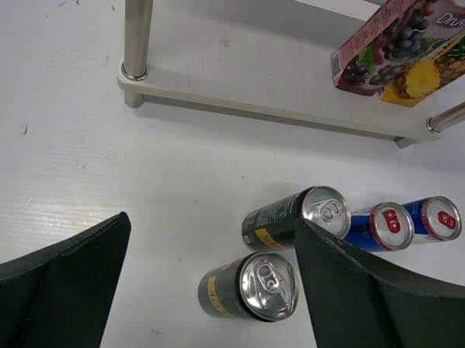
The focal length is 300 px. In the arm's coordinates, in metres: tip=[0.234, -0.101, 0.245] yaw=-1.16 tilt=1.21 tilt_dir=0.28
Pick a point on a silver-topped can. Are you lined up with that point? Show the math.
Silver-topped can: pixel (436, 216)
Going straight down, the gripper lands at: (156, 258)
Offset right in the image: about 0.290 m
Offset up in the image: about 0.046 m
Image right, in the arm's axes = (cos(yaw), sin(yaw)) = (cos(-1.16), sin(-1.16)) = (0.399, -0.917)
Image up, in the arm's axes = (-sin(yaw), cos(yaw)) = (0.917, 0.399)
Move = offset right * image right + offset up * image up = 0.290 * (0.399, -0.917) + 0.046 * (0.917, 0.399) = (0.158, -0.248) m
New position = tip + move = (0.234, -0.101) + (0.158, -0.248) = (0.392, -0.349) m
Length of the move = sqrt(0.158^2 + (-0.248)^2) = 0.294 m
Lined up (within 0.02 m)? 0.294 >= 0.02, so no
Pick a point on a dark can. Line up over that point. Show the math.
Dark can: pixel (252, 288)
Going straight down, the gripper lands at: (156, 258)
Offset right in the image: about 0.061 m
Offset up in the image: about -0.032 m
Image right, in the arm's axes = (cos(yaw), sin(yaw)) = (cos(-1.16), sin(-1.16)) = (0.399, -0.917)
Image up, in the arm's axes = (-sin(yaw), cos(yaw)) = (0.917, 0.399)
Move = offset right * image right + offset up * image up = 0.061 * (0.399, -0.917) + (-0.032) * (0.917, 0.399) = (-0.005, -0.069) m
New position = tip + move = (0.234, -0.101) + (-0.005, -0.069) = (0.229, -0.170) m
Length of the move = sqrt((-0.005)^2 + (-0.069)^2) = 0.069 m
Lined up before moving (within 0.02 m)? 0.069 >= 0.02, so no
